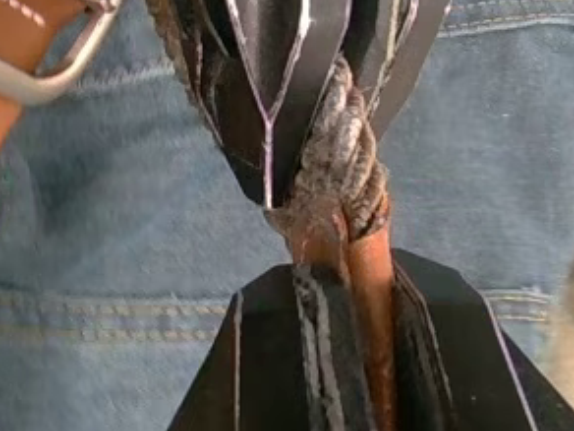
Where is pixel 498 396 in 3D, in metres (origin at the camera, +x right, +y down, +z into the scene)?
(0.018, 0.016, 0.067)

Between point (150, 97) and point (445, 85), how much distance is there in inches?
4.12

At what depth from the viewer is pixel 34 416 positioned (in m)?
0.174

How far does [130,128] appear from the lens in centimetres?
19.8

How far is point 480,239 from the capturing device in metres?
0.252

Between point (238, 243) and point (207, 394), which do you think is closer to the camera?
point (207, 394)

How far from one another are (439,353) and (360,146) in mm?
23

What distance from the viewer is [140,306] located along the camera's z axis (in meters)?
0.194

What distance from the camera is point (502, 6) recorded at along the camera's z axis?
274 millimetres

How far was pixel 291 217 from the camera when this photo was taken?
0.275ft

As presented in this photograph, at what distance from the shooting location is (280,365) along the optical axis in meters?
0.070

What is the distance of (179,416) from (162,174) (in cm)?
13.8

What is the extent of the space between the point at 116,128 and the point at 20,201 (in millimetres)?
31

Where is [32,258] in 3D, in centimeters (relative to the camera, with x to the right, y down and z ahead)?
(-5.9, 1.0, 18.0)

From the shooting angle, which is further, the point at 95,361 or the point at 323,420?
the point at 95,361

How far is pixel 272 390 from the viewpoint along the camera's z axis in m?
0.068

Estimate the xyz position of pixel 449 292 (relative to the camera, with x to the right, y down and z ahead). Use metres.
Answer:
(0.016, 0.008, 0.078)

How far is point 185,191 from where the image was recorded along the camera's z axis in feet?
0.671

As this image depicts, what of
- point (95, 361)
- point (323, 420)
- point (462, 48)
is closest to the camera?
point (323, 420)

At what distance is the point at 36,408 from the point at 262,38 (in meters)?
0.130

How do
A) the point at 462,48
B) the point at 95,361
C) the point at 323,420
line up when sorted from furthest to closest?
the point at 462,48
the point at 95,361
the point at 323,420

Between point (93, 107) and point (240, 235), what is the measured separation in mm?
51
